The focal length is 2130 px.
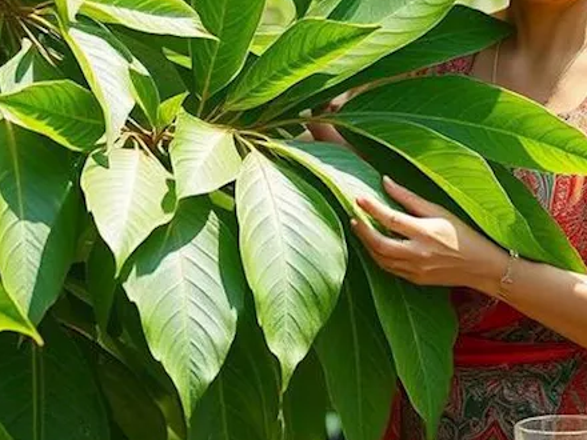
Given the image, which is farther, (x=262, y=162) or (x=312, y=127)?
(x=312, y=127)

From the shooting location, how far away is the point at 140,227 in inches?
61.7

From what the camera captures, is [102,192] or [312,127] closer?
[102,192]

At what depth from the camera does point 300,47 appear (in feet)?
5.63

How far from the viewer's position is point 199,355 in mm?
1601

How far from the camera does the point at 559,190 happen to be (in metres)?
2.04

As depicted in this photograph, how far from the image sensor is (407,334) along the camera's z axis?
1.80m

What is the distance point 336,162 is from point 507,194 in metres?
0.17

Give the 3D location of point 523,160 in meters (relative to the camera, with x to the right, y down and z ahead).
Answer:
(0.19, -0.05, 1.77)

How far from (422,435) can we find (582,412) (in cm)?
16

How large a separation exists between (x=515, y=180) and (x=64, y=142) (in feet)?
1.45

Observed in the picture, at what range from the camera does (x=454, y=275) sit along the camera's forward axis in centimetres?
182

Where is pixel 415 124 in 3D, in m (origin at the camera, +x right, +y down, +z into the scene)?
(0.10, -0.08, 1.77)

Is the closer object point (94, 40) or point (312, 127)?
point (94, 40)

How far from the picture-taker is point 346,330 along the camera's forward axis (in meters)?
1.82

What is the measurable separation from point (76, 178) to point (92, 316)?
322mm

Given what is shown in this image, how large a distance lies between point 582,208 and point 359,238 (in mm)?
331

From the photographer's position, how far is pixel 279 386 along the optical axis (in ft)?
5.87

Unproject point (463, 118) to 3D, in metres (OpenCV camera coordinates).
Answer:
(0.14, -0.09, 1.79)

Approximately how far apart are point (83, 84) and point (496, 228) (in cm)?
36

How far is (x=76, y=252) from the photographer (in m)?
1.83
